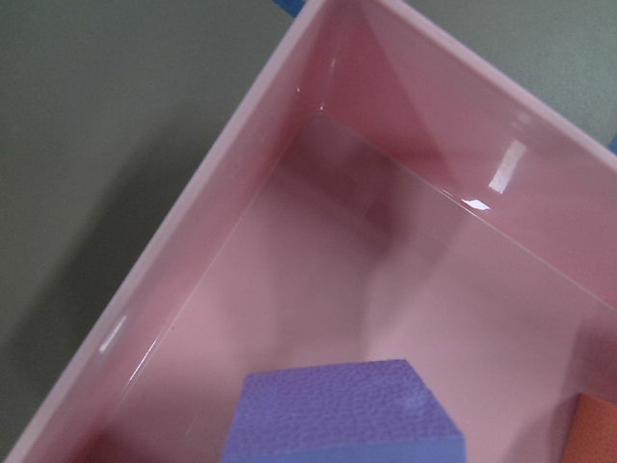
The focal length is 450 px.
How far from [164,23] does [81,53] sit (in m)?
0.045

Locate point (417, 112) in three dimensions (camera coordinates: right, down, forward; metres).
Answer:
(0.044, -0.049, 0.179)

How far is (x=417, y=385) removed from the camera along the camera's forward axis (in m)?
0.146

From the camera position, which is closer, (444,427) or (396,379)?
(444,427)

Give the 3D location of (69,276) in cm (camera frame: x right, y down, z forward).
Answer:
(-12.0, 2.2, 22.5)

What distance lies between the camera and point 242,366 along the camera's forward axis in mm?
231

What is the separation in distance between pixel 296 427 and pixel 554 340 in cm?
18.2

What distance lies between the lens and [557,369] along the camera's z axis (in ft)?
0.802

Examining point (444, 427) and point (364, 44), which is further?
point (364, 44)

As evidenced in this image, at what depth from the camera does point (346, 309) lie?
0.236 meters

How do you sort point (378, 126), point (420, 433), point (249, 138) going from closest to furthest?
point (420, 433)
point (249, 138)
point (378, 126)

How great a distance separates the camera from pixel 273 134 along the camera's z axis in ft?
0.632

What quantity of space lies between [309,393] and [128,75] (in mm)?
182

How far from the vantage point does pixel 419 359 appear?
0.238 m

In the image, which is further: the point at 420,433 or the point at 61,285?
the point at 61,285

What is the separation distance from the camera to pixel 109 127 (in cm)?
22.8

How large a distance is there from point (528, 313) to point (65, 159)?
25.7 centimetres

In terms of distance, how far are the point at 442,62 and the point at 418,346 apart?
0.151 metres

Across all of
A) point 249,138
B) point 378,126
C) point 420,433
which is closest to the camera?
point 420,433

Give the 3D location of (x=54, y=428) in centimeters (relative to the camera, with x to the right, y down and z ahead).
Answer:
(-7.8, 6.0, 13.6)

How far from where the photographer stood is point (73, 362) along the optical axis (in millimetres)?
126

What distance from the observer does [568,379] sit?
245 millimetres

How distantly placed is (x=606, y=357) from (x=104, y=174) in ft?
0.942
